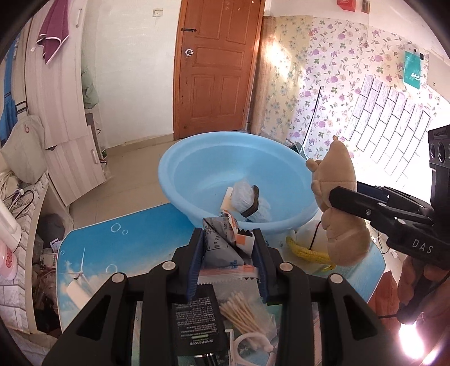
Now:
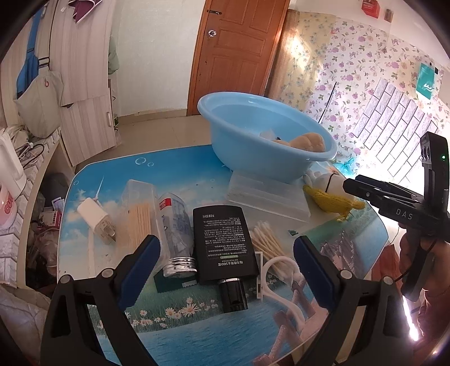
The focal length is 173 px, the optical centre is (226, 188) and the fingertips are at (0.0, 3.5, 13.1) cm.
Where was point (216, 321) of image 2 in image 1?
out of view
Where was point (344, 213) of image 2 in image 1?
[330, 265]
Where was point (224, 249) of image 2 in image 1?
[195, 329]
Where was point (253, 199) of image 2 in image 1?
[223, 276]
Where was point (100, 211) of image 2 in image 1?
[84, 295]
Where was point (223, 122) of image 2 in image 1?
[178, 199]
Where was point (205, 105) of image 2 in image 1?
[165, 169]
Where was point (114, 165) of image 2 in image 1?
[92, 234]
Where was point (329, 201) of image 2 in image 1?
[313, 258]
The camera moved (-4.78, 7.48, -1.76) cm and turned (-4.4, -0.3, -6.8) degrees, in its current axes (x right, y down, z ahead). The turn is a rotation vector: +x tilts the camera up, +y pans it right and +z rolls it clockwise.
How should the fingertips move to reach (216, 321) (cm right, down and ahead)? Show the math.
In image 1: out of view, so can't triangulate
Depth ≈ 13.1 cm
Right of the camera ≈ -0.9 cm
Down from the camera ≈ 12.9 cm
From the fingertips = (right, down, depth) - fingertips = (-0.9, 12.9, 13.1) - (0.0, 3.5, 13.1) = (-0.9, 9.4, 0.0) cm
Between the fingers? no
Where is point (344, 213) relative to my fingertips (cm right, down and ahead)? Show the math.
In image 1: (330, 265)
Lens distortion: too large to triangulate
Depth ≈ 22.3 cm
Right of the camera ≈ 18.5 cm
Down from the camera ≈ 4.0 cm
From the fingertips = (right, down, depth) - fingertips = (18.5, 4.0, 22.3) - (0.0, 3.5, 13.1) = (18.5, 0.5, 9.2) cm
Between the fingers? no
